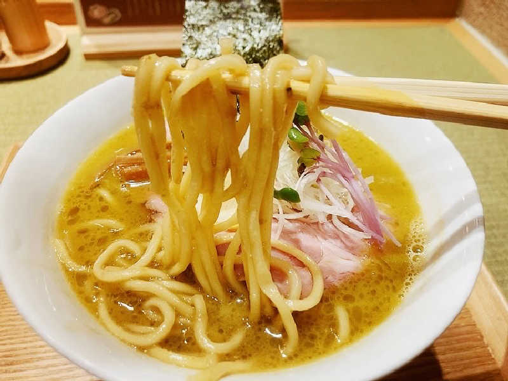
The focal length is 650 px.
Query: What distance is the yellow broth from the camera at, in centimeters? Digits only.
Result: 27.2
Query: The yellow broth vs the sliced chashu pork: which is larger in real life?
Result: yellow broth
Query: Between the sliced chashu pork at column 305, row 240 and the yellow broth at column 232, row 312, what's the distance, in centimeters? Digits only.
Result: 5.0
